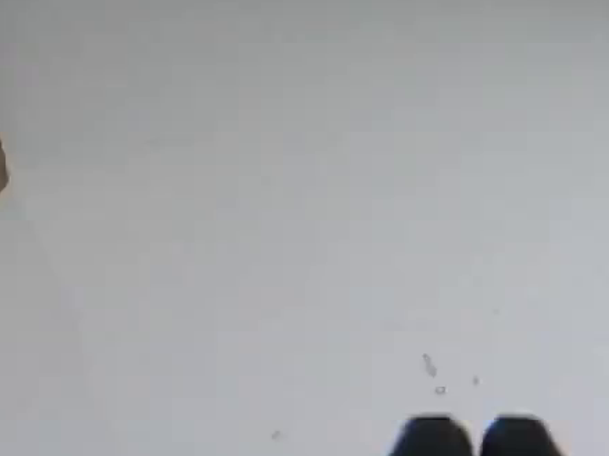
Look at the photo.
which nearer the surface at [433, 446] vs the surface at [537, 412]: surface at [433, 446]
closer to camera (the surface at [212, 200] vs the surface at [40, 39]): surface at [212, 200]
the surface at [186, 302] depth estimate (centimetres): 44
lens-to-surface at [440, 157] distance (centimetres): 52
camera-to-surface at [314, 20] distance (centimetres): 64
